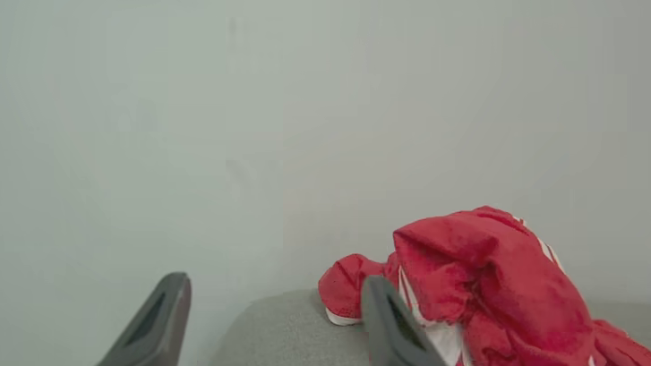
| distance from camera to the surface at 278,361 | 36.0 centimetres |
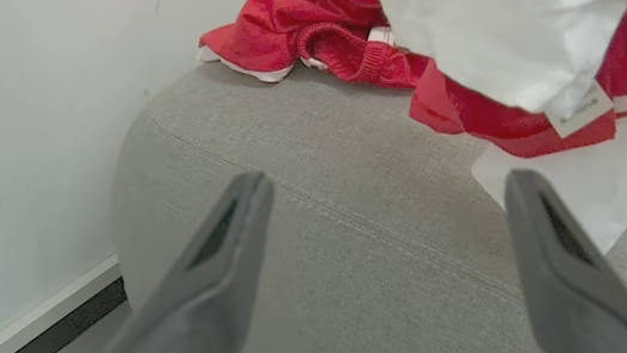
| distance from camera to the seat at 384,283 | 39.8 centimetres |
